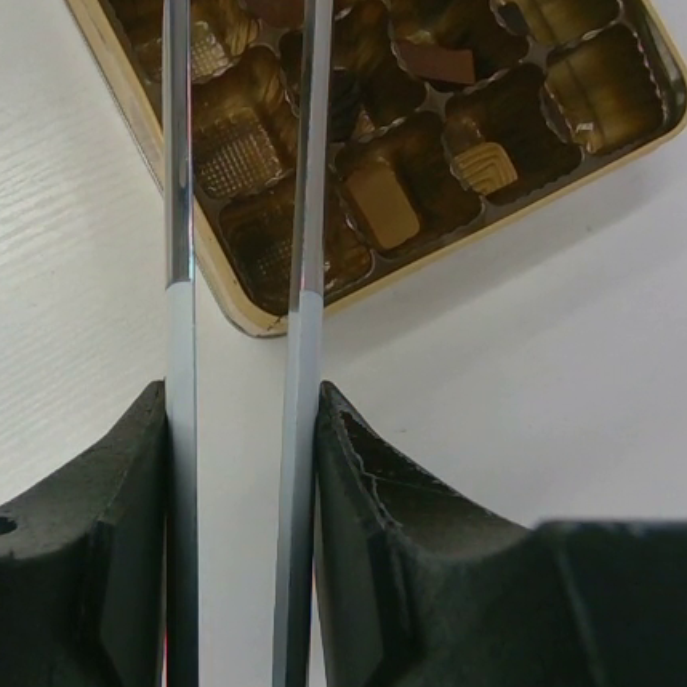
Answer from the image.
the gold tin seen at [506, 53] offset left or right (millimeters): right 95
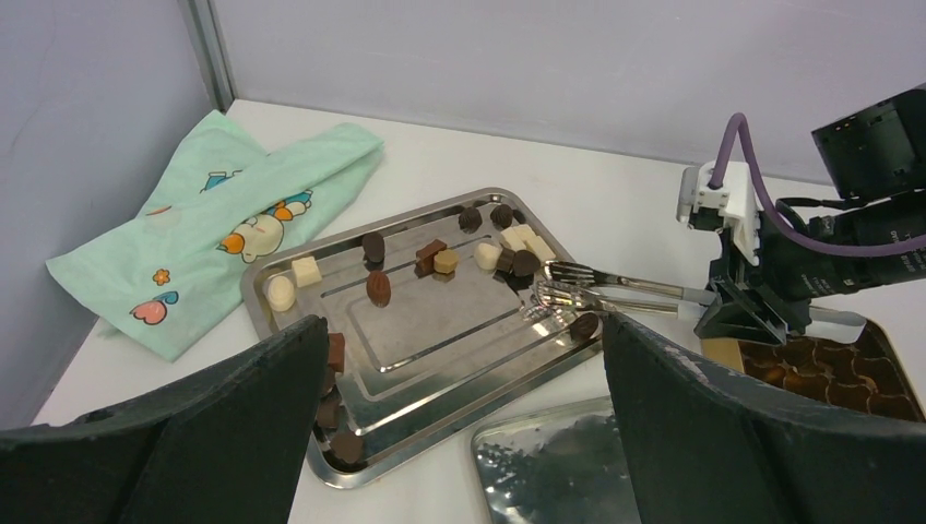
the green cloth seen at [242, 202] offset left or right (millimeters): left 240
